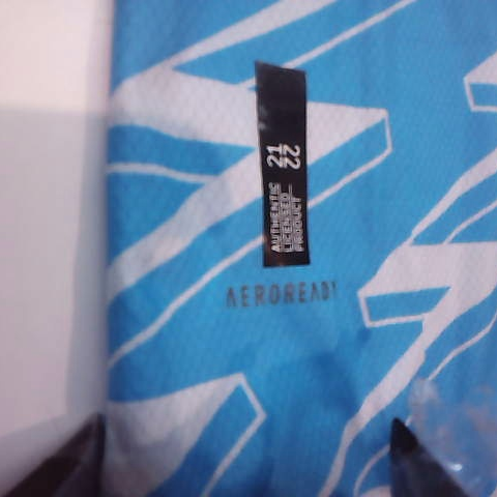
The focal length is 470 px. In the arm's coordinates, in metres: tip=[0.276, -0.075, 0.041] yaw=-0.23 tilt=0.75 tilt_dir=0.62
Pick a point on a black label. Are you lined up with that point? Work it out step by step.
Black label: at (282, 155)
Spot straight below the gripper: (197, 405)
Offset right in the picture ≈ 0.022 m
Offset up in the picture ≈ 0.065 m
Picture right, in the arm's axes = (cos(yaw), sin(yaw)) = (cos(-0.23), sin(-0.23)) = (0.974, -0.228)
Picture up, in the arm's axes = (-sin(yaw), cos(yaw)) = (0.228, 0.974)
Move = offset right * picture right + offset up * picture up = 0.022 * (0.974, -0.228) + 0.065 * (0.228, 0.974) = (0.036, 0.058) m
Goal = tip + move = (0.276, -0.075) + (0.036, 0.058) = (0.312, -0.017) m
Distance to move = sqrt(0.036^2 + 0.058^2) = 0.068 m
Lined up (within 0.02 m)? 0.068 >= 0.02, so no
